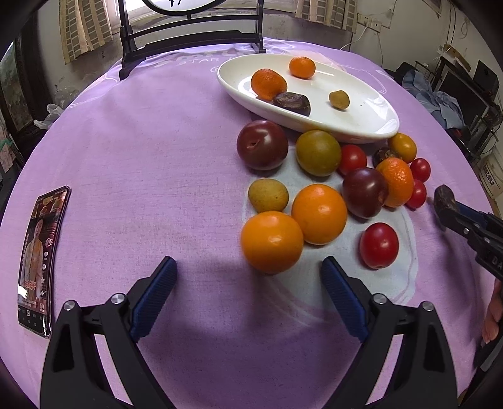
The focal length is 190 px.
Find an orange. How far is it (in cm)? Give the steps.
Pixel: (318, 208)
Opposite edges: (306, 186), (334, 239)
Size in pixels = √((334 − 306)² + (239 − 186)²) = 60 px
Real size ≈ 3.6 cm
Depth = focal length × real size ÷ size in pixels = 190 × 3.6 ÷ 60 = 11.4 cm
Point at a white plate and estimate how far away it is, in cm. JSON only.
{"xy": [369, 120], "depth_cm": 21.5}
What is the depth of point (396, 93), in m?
0.30
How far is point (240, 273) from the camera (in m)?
0.12
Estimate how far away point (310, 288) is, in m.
0.11
